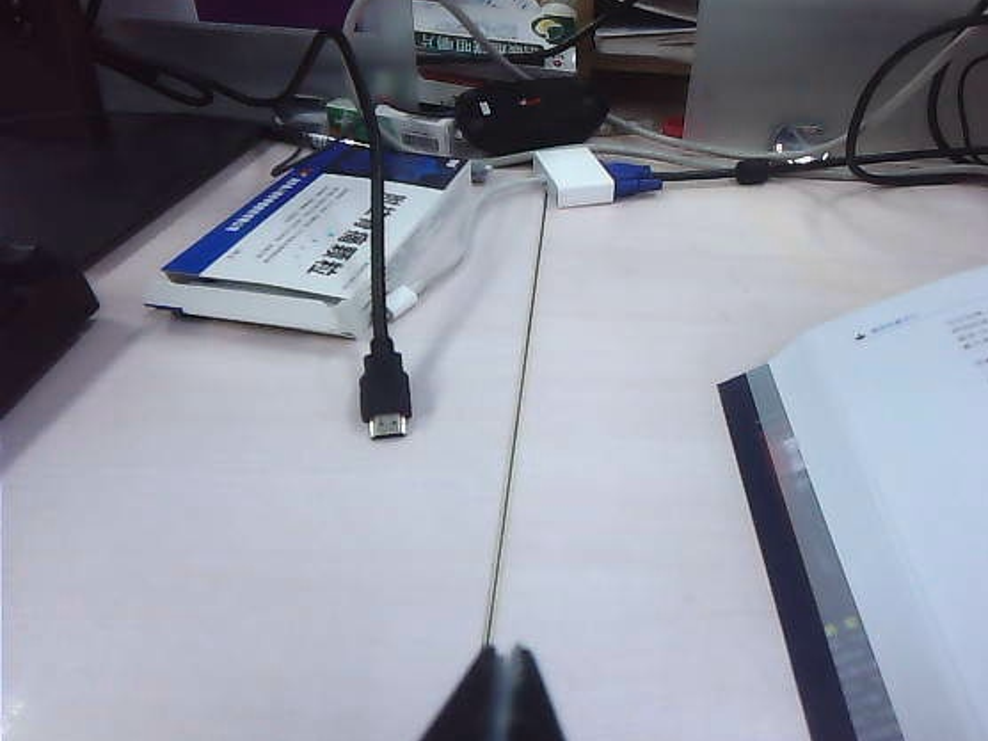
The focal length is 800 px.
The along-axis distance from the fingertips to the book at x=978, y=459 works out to 15 cm.
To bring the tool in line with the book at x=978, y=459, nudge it right.
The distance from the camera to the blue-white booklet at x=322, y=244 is 40 cm.
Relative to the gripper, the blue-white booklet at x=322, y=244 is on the left.
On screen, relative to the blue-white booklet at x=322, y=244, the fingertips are lower.
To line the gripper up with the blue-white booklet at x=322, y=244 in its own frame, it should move 12 cm left and 7 cm down.
